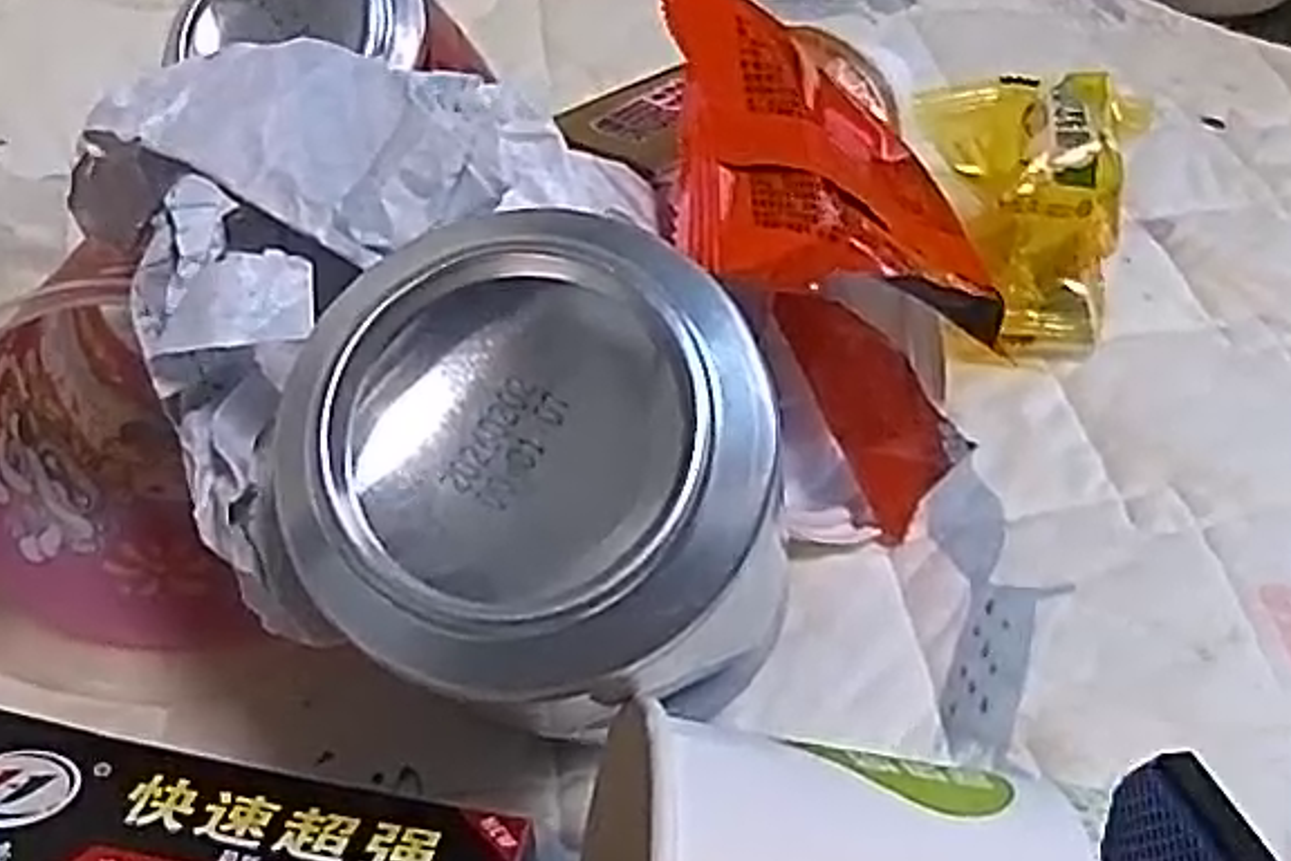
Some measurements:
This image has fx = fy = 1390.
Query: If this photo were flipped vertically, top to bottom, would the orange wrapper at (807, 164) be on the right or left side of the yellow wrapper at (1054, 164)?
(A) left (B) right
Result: (A) left
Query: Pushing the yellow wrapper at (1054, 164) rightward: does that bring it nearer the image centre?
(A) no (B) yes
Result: (A) no
